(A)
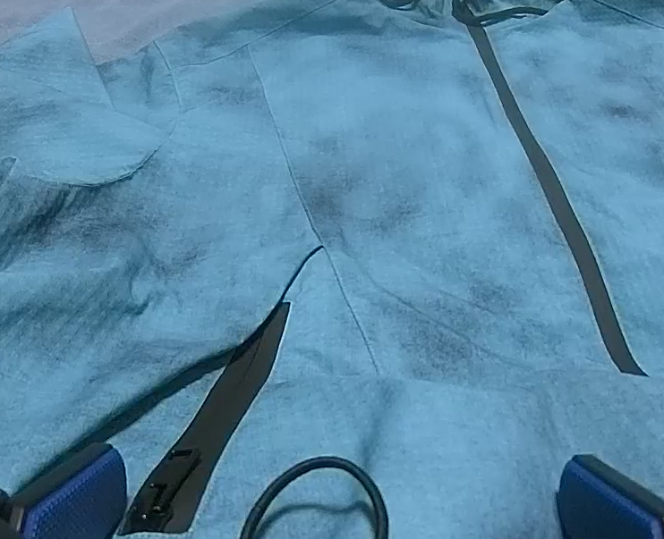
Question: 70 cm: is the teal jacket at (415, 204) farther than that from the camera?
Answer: no

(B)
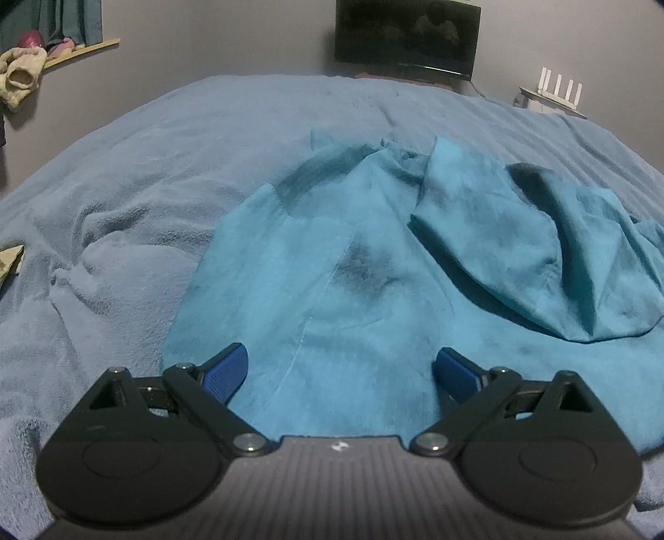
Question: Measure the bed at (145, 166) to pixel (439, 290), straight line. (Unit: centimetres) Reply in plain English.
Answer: Looks like 38 cm.

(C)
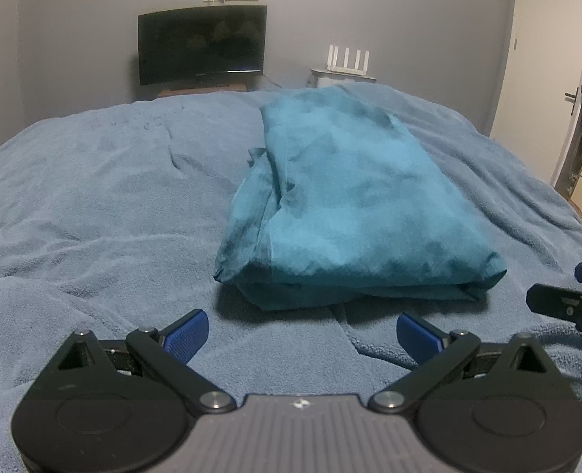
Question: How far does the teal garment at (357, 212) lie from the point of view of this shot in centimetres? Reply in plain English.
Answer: Around 28 cm.

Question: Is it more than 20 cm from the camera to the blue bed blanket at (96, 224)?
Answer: yes

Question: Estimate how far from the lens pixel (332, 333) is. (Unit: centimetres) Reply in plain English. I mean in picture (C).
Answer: Somewhere near 25 cm.

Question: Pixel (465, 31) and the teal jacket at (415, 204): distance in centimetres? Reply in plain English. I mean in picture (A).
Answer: It comes to 26 cm.

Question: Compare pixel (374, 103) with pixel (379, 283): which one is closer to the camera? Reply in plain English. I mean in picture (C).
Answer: Pixel (379, 283) is closer.

